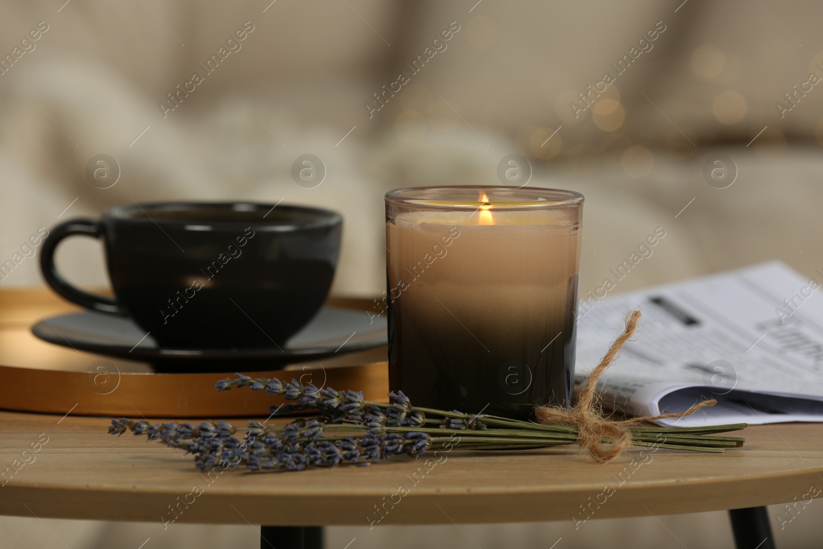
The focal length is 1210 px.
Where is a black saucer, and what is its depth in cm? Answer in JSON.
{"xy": [164, 359], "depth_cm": 51.6}
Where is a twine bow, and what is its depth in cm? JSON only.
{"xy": [593, 412], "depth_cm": 45.4}
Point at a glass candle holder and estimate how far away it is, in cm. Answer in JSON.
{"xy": [483, 296], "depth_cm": 44.8}
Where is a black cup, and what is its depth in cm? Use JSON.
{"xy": [208, 269], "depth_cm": 51.5}
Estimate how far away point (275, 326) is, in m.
0.534
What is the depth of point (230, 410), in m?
0.481
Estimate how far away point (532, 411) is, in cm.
45.3
